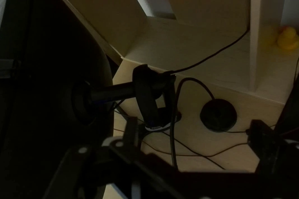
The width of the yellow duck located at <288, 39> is 71 millimetres.
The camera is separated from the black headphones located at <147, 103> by 530 millimetres.
